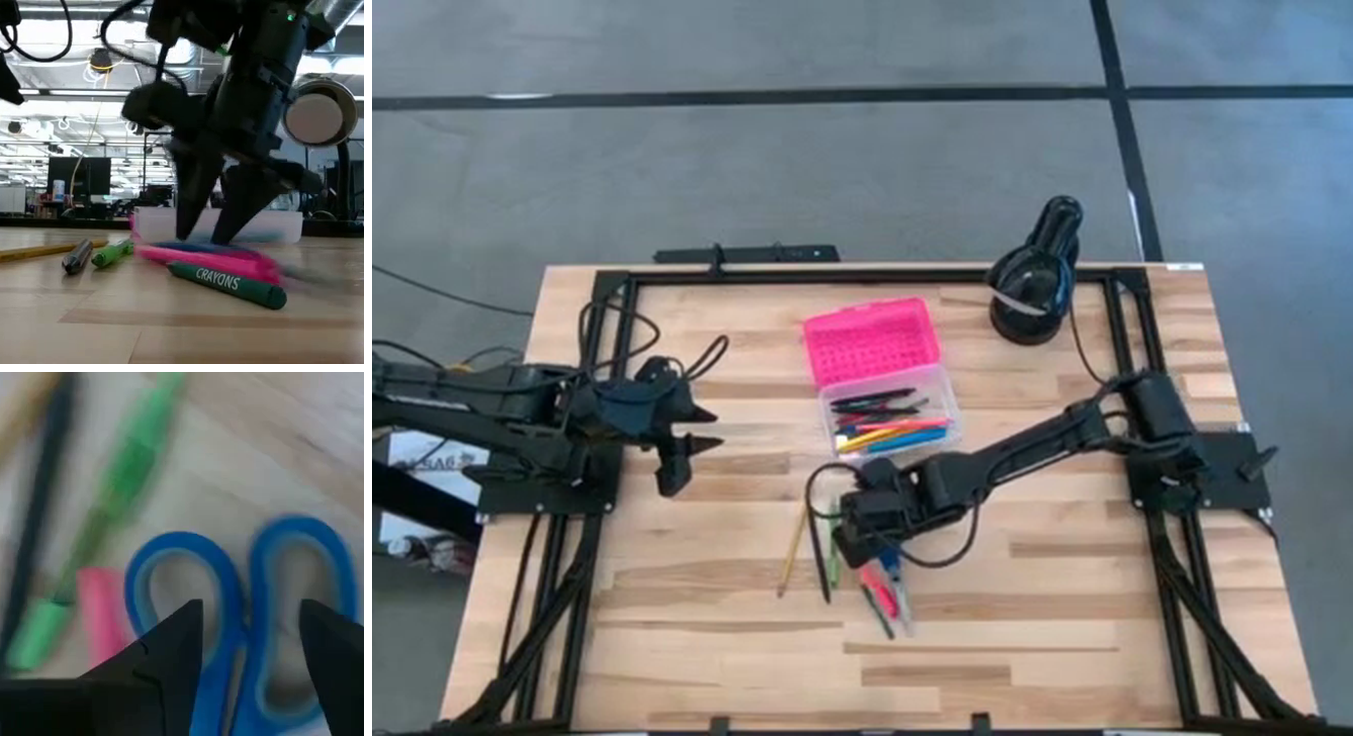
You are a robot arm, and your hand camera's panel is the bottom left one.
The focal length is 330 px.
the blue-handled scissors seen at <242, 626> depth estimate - 11 centimetres
